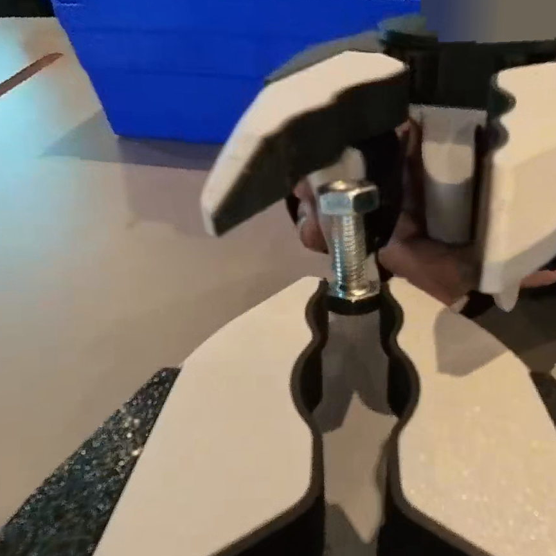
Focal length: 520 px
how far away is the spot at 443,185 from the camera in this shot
171mm
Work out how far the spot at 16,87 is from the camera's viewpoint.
561mm
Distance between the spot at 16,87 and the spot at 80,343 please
402mm
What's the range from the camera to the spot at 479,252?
89mm
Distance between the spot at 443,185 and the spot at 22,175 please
331mm
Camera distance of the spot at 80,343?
256mm
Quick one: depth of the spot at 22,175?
405mm
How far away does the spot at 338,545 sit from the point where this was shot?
162mm
